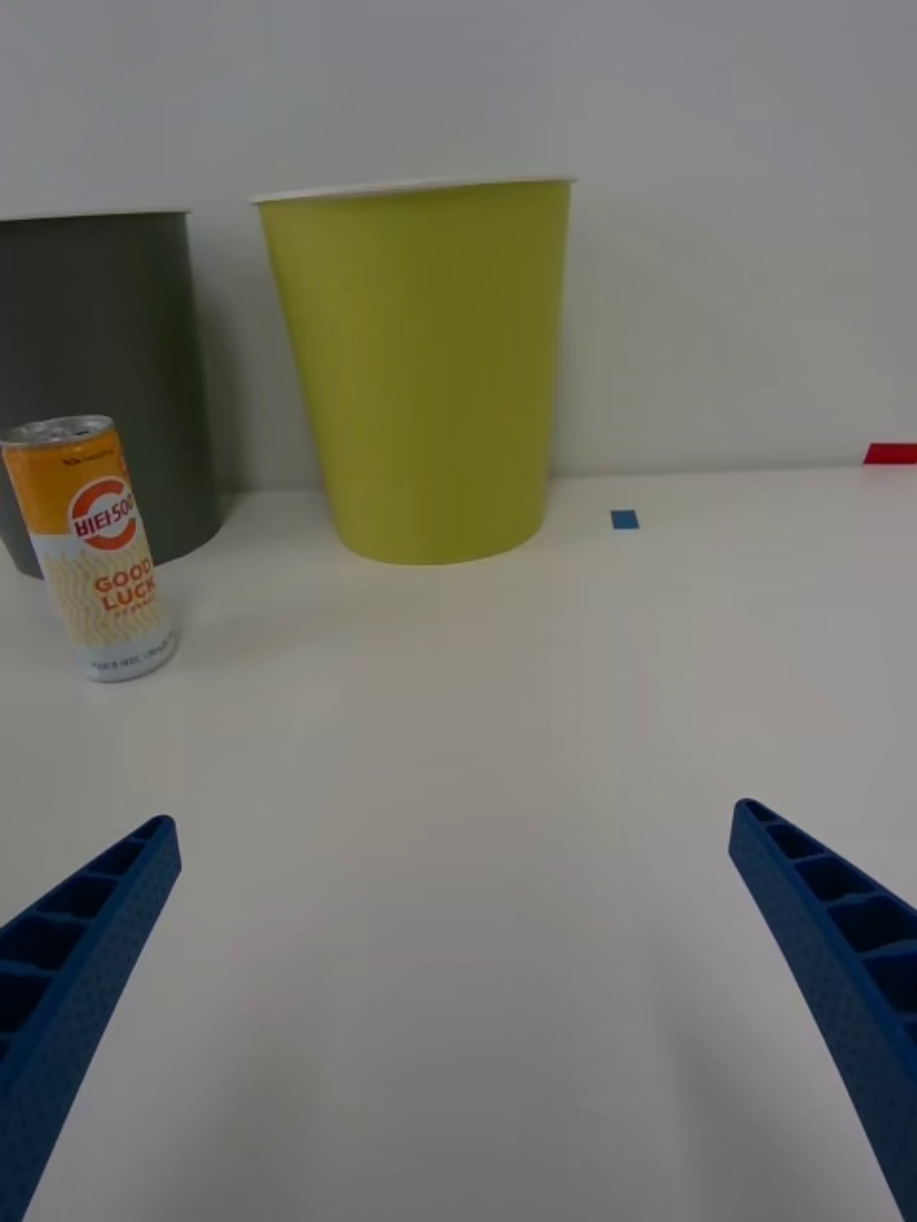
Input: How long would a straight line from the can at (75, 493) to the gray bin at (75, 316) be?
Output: 16.7 cm
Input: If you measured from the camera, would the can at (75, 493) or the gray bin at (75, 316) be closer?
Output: The can
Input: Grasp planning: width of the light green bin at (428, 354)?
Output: 16.9 cm
